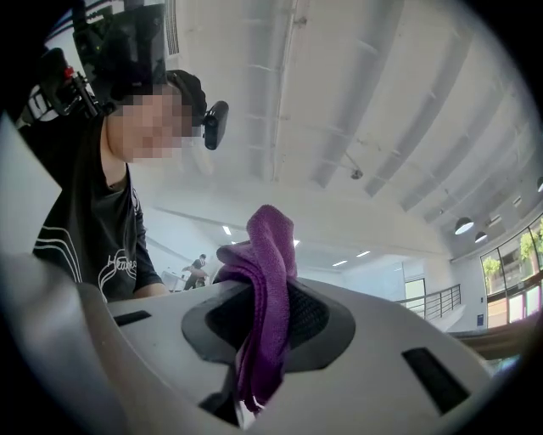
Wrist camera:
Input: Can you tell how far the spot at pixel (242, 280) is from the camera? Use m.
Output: 0.094 m.
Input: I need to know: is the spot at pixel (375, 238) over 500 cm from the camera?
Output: No.
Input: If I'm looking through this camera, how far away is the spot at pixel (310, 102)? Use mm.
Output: 1673 mm.
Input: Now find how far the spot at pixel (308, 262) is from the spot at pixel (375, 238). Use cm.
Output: 399.7 cm.
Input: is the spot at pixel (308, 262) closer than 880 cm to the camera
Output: Yes.
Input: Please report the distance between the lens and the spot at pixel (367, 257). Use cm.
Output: 454.1 cm.
